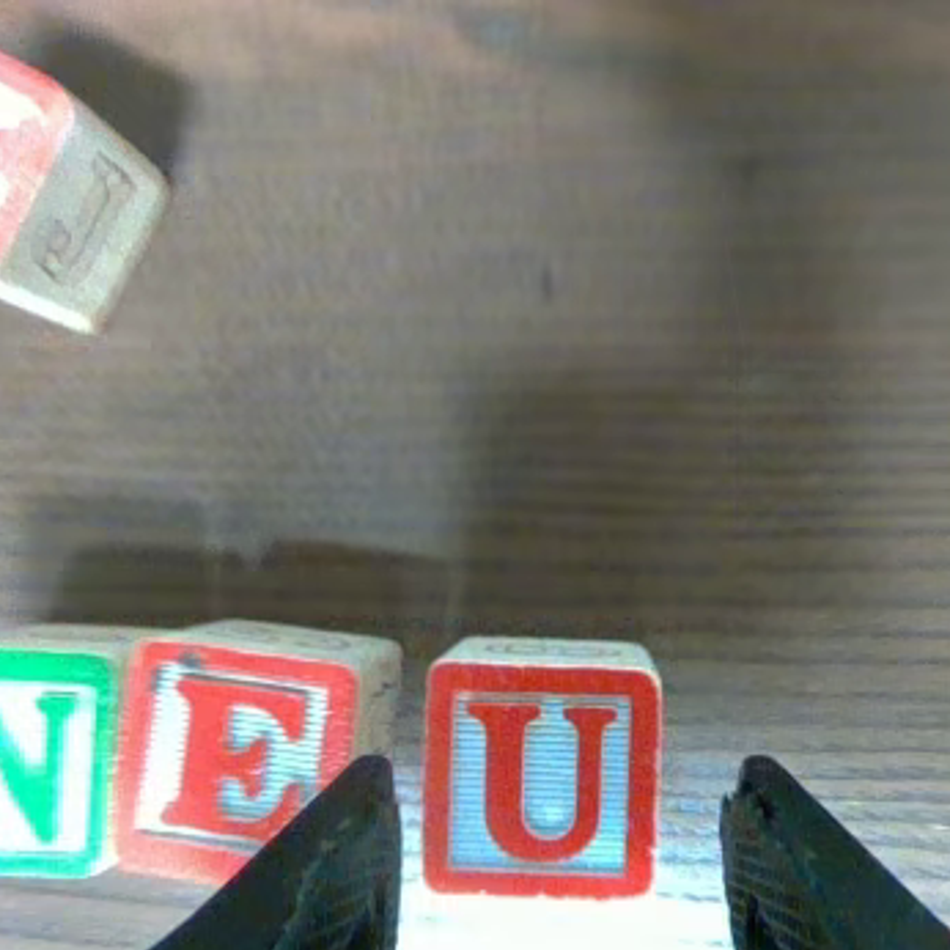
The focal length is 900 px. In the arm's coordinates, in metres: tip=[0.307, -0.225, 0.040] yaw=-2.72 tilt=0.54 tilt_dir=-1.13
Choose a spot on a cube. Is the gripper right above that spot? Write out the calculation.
Cube: at (542, 704)
Where the gripper would land: (545, 774)
Gap right in the picture ≈ 0.000 m
Gap up in the picture ≈ 0.009 m
Picture right, in the arm's axes = (cos(yaw), sin(yaw)) = (cos(-2.72), sin(-2.72)) = (-0.912, -0.409)
Picture up, in the arm's axes = (-sin(yaw), cos(yaw)) = (0.409, -0.912)
Move = gap right * picture right + gap up * picture up = 0.000 * (-0.912, -0.409) + 0.009 * (0.409, -0.912) = (0.004, -0.008) m
New position = tip + move = (0.307, -0.225) + (0.004, -0.008) = (0.311, -0.233) m
Length of the move = sqrt(0.004^2 + (-0.008)^2) = 0.009 m
Lined up (within 0.02 m)? 0.009 < 0.02, so yes
